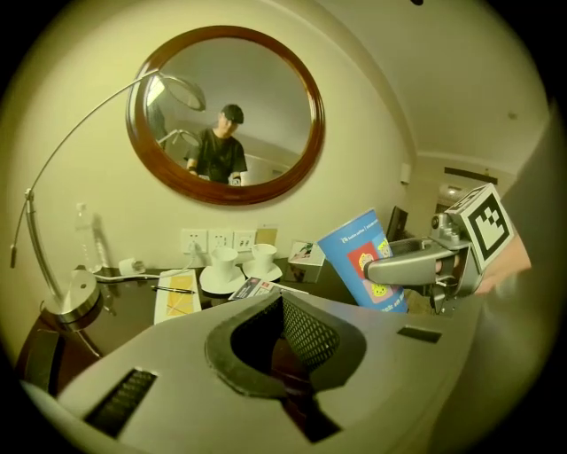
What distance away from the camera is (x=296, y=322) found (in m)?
0.073

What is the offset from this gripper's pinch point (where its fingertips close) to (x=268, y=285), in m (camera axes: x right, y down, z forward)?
(-0.043, 0.133, 0.265)

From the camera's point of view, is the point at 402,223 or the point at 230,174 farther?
the point at 402,223

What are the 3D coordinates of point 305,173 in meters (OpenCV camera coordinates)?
(0.110, -0.225, 0.578)

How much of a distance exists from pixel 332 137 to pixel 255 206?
57.0 cm

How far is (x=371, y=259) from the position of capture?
0.132 meters

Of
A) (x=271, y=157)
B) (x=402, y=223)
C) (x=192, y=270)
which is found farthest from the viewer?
(x=402, y=223)

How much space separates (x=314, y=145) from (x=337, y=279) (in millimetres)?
613

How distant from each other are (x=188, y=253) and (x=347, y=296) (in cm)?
59.4

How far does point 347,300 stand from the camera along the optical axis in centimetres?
40.5

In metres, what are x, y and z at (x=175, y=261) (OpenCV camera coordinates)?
(-0.373, 0.135, 0.397)

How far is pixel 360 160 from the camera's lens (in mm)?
827

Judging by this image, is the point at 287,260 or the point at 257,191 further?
the point at 287,260

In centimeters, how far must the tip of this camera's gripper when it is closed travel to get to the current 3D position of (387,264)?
10.3

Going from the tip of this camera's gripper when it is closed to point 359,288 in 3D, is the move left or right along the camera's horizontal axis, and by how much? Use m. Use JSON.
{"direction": "right", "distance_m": 0.086}

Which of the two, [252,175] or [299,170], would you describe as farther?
[299,170]

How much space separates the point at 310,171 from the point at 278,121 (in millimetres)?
266

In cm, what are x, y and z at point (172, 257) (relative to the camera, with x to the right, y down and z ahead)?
(-38.0, 12.1, 38.9)

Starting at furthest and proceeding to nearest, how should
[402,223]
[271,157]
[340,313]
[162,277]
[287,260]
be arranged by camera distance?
[402,223] > [287,260] > [271,157] > [162,277] > [340,313]

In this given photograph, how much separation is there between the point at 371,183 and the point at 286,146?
0.894 m

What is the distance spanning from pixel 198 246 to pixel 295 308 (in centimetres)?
46.5

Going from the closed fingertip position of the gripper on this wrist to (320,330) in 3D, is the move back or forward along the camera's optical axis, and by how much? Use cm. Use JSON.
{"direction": "back", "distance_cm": 5.5}

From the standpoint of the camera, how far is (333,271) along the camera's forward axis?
58.9 centimetres

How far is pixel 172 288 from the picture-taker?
30.3 centimetres

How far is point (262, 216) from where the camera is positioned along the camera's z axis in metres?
0.546

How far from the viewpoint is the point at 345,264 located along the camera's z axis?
0.141 meters

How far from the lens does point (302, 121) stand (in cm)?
51.7
